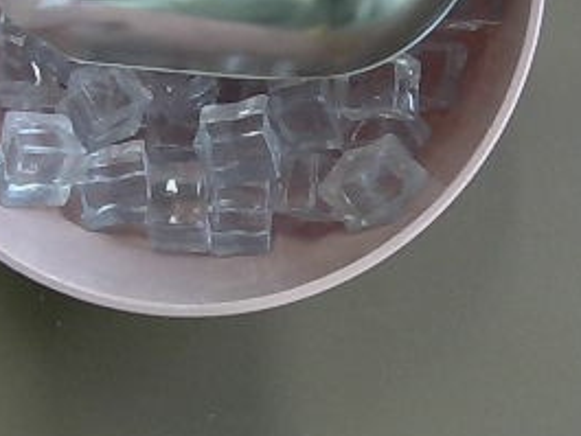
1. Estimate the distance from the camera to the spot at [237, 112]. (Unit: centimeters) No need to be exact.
32 centimeters
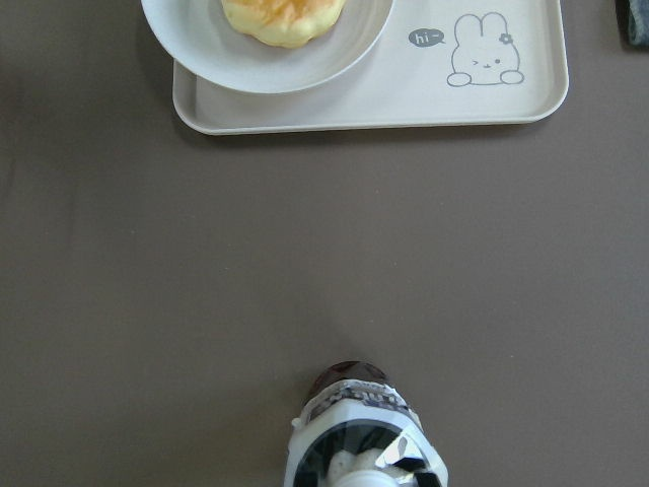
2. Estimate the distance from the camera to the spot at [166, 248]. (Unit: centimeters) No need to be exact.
36 centimeters
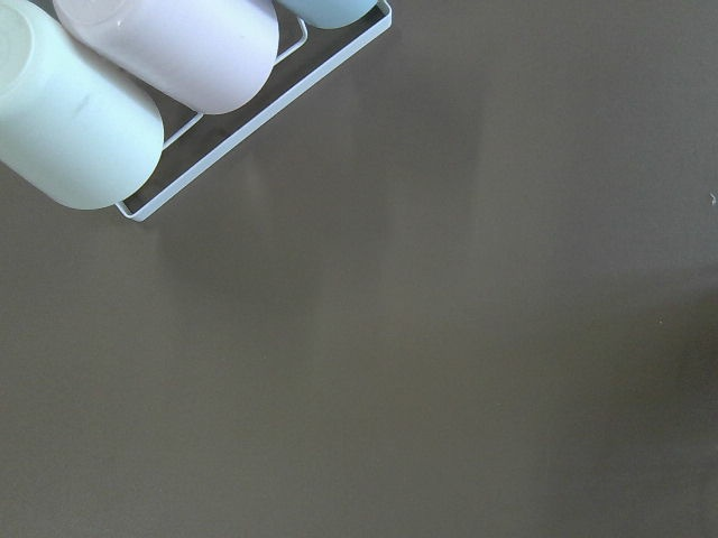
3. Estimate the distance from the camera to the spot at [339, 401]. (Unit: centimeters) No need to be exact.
34 centimeters
